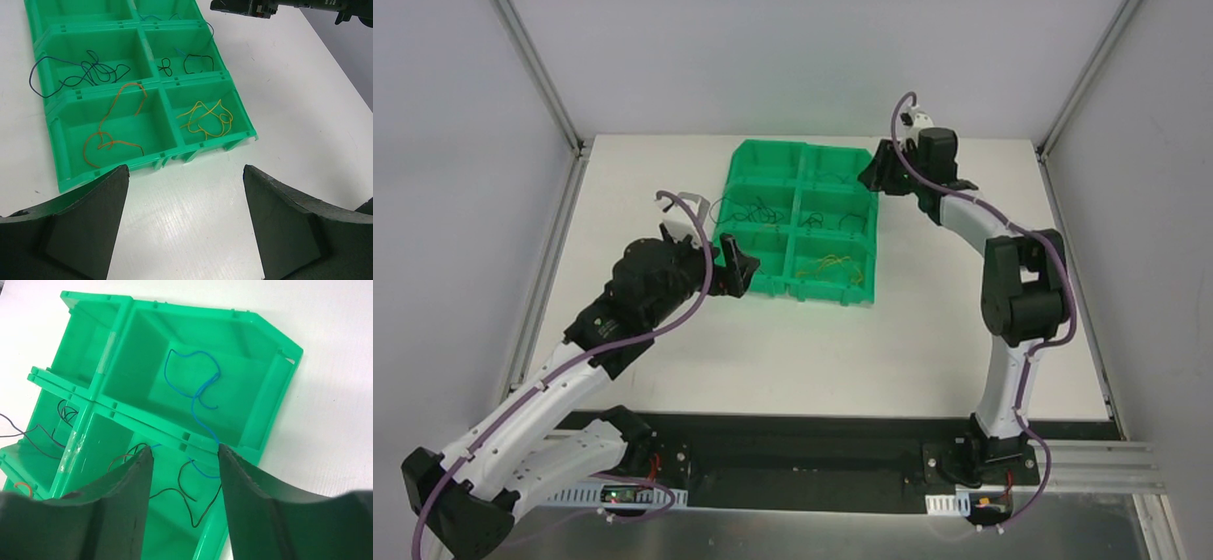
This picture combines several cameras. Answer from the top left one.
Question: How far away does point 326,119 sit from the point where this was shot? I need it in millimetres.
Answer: 563 millimetres.

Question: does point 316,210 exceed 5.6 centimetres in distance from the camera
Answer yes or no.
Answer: Yes.

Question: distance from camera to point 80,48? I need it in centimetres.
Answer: 39.3 centimetres.

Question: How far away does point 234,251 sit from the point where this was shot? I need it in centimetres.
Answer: 38.1 centimetres.

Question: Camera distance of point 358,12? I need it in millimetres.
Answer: 284 millimetres.

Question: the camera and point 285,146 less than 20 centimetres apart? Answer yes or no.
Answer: No.

